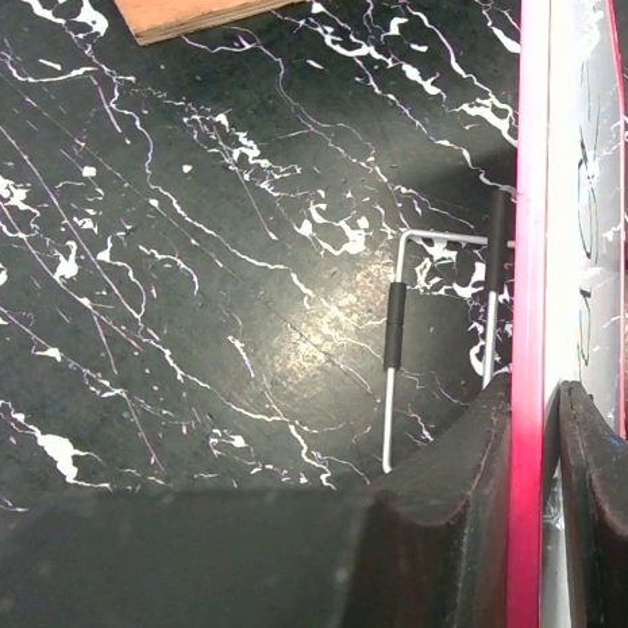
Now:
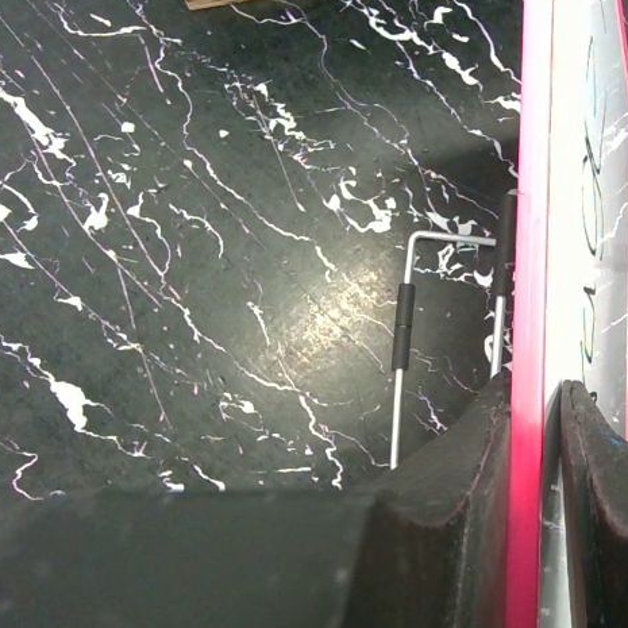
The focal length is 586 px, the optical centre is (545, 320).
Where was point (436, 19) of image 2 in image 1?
[393, 31]
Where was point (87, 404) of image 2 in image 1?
[76, 454]
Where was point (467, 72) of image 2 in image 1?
[429, 82]
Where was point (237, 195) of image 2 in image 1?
[207, 229]
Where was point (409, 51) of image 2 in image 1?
[368, 67]
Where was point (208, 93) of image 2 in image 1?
[168, 129]
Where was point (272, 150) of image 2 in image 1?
[238, 181]
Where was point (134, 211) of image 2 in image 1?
[104, 256]
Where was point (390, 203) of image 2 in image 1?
[363, 222]
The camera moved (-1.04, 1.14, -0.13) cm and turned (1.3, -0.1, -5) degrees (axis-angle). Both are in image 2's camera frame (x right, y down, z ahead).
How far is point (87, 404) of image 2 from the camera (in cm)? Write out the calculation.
Match in image 1: (76, 454)
Lens distortion: too large to triangulate
Depth ≈ 30.5 cm
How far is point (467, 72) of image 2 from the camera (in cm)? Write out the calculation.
Match in image 1: (429, 82)
Lens distortion: small
With the camera's turn undone = (429, 82) rotated by (-1.3, 0.1, 5) degrees = (452, 88)
Parallax in y = 88 - 72 = 16 px
Pixels from centre = 88 - 320 = -232 px
Depth = (focal length × move down - pixels from centre × move ahead) / parallax = (586 × 1.14 - (-232) × (-0.13)) / 16 = (668.04 - 30.16) / 16 = 637.88 / 16 = 39.9 cm
